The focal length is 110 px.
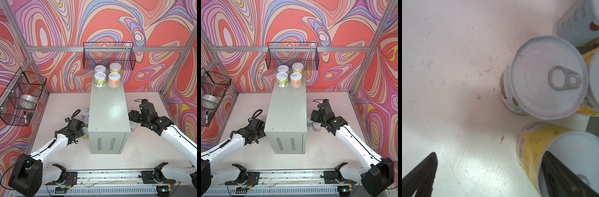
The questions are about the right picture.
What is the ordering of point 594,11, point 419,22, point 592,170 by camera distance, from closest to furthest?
point 592,170 → point 594,11 → point 419,22

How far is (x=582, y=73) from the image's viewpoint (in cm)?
11.4

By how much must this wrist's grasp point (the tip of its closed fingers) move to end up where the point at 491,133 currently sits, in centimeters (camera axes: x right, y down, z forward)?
(-0.1, -0.3, 6.1)

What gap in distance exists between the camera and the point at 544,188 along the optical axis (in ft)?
0.306

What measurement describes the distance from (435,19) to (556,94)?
0.185m

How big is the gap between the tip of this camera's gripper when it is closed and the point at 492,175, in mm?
75

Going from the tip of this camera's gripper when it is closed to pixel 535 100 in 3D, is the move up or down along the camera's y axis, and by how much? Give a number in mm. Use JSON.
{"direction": "up", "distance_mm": 47}

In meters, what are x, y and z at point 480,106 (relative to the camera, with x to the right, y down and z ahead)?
(-0.029, 0.010, 0.154)

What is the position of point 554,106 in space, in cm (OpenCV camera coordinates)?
(4.9, 0.6, 10.9)

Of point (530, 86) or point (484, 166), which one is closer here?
point (530, 86)

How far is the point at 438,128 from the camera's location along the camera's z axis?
5.60 inches

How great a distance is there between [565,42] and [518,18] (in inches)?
3.77

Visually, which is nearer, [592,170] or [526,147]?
[592,170]

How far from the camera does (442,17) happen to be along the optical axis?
5.95 inches

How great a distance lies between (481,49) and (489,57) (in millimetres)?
17

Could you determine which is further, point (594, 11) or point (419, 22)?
point (419, 22)

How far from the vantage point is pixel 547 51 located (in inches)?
4.29

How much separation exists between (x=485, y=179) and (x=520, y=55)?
0.503ft

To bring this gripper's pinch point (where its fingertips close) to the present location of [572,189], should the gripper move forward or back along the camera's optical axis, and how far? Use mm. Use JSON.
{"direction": "back", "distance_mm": 29}

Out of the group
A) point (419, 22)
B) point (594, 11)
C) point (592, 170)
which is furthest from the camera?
point (419, 22)

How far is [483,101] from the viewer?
155 millimetres

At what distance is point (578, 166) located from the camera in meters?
0.097

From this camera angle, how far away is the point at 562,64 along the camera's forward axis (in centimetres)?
11.2

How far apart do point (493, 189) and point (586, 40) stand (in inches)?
8.34

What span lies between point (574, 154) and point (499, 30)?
166 mm

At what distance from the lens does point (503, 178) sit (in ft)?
0.507

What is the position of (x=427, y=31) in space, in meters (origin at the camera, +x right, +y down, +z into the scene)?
(-0.106, -0.090, 0.146)
